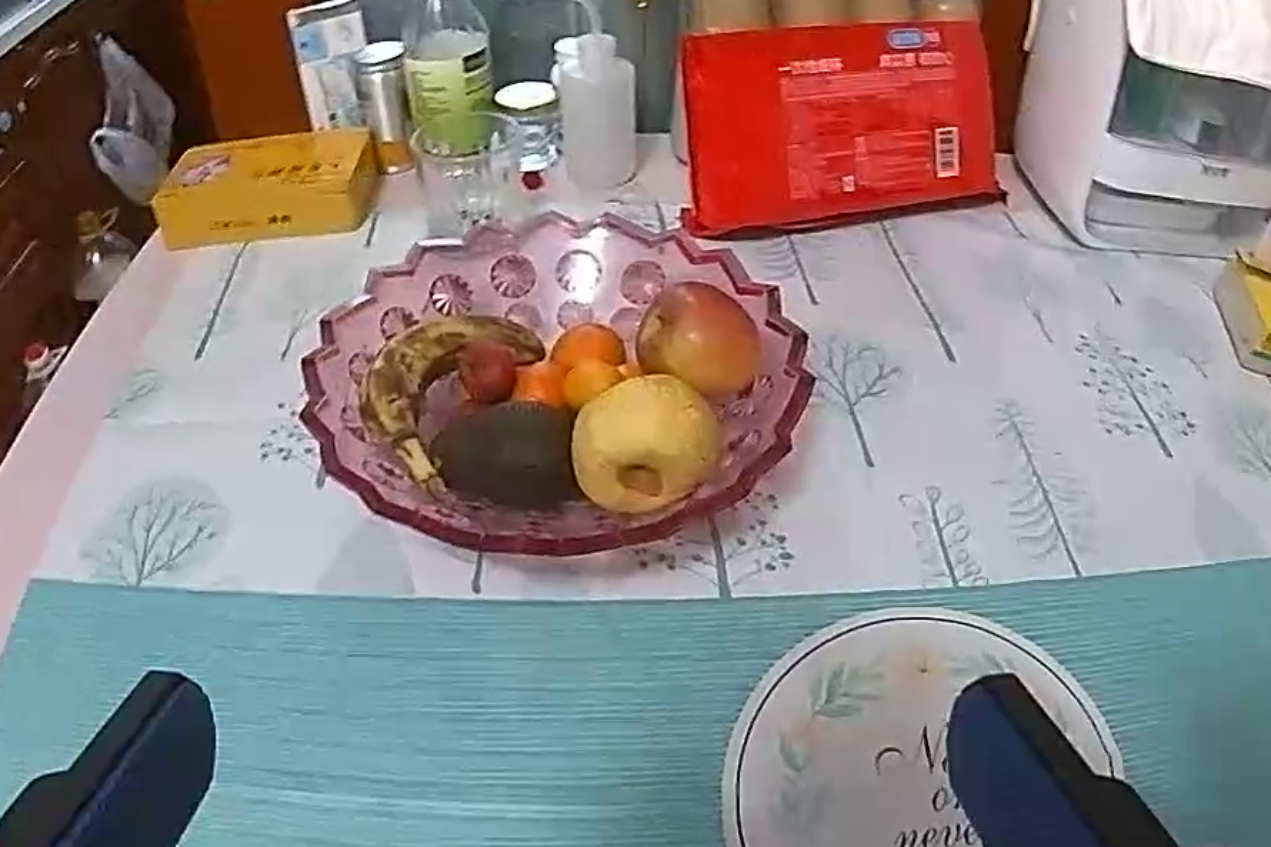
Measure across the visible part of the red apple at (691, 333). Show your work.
True size ≈ 6.5 cm
Edges: (648, 313), (757, 363)
Size in pixels = sqrt((757 - 648)^2 + (363 - 313)^2) = 120 px
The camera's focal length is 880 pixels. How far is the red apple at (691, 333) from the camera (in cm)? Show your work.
Distance = focal length * true size / size in pixels = 880 * 6.5 / 120 = 47.7 cm
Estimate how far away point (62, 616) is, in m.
0.438
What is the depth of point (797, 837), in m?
0.350
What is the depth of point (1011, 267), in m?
0.640
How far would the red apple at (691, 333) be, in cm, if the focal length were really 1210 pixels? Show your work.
Distance = focal length * true size / size in pixels = 1210 * 6.5 / 120 = 65.5 cm
